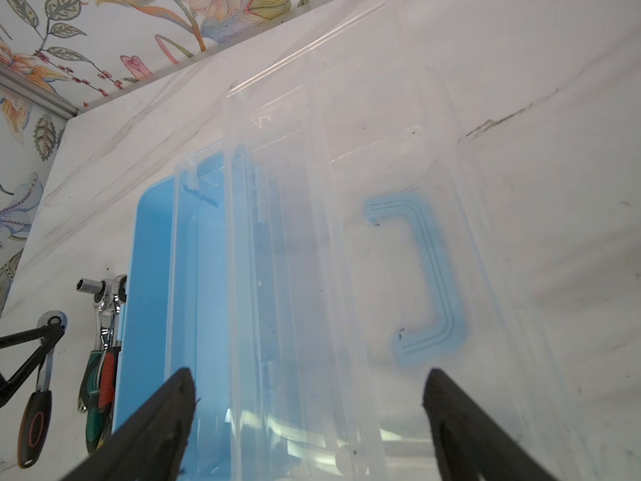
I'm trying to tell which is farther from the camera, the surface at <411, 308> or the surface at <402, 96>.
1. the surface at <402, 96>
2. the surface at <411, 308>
1
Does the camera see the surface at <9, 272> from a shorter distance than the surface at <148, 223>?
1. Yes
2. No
2
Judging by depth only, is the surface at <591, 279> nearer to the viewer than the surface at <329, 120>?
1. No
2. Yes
2
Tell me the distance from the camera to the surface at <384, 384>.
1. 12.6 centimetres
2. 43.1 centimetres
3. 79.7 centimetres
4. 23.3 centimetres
4
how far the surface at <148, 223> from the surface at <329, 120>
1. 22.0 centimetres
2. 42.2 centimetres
1
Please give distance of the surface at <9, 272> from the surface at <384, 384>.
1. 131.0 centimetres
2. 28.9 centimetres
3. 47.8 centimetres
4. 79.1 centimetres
4
